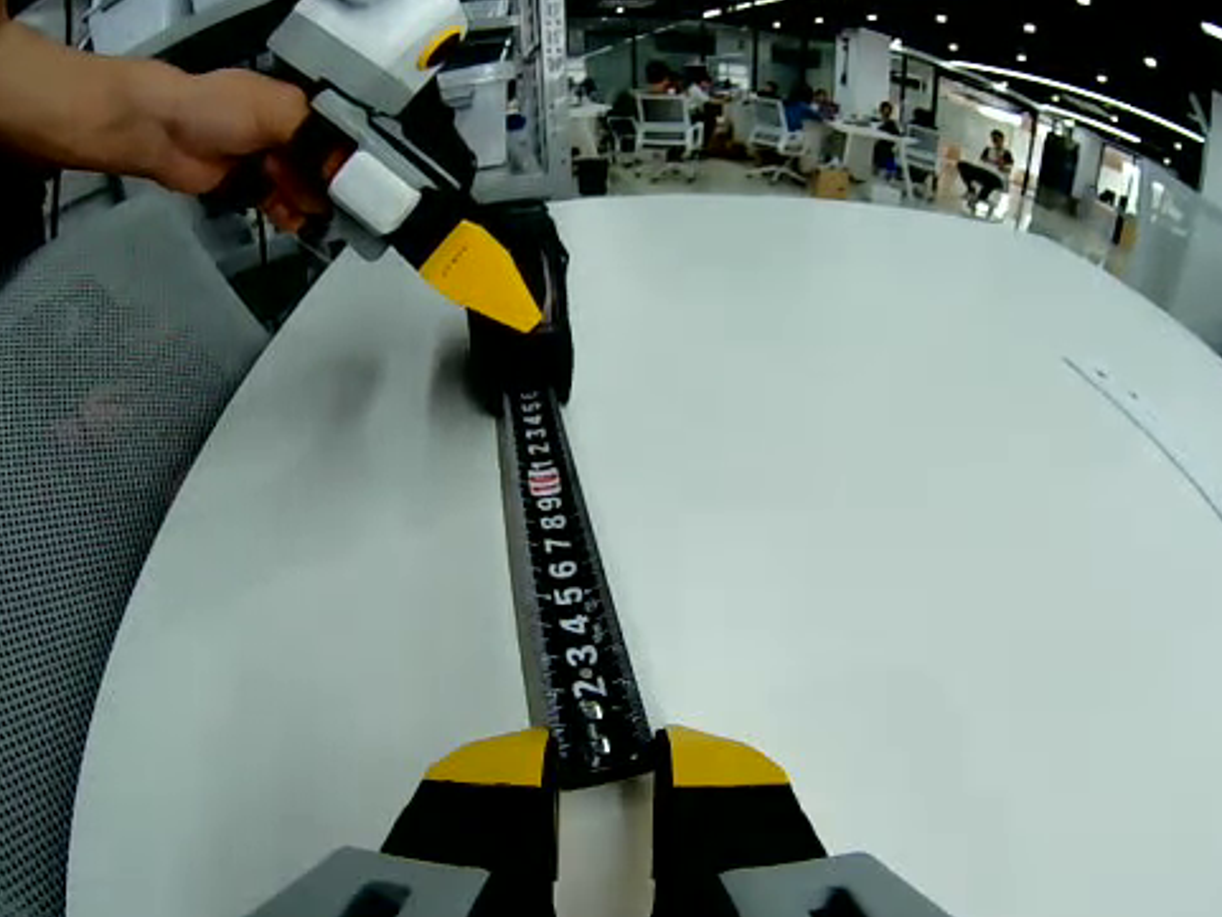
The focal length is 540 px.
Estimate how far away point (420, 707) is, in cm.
13.3
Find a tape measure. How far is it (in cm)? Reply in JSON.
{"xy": [577, 654], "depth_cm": 12.9}
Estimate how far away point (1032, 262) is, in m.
0.490
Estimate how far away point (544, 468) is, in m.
0.189
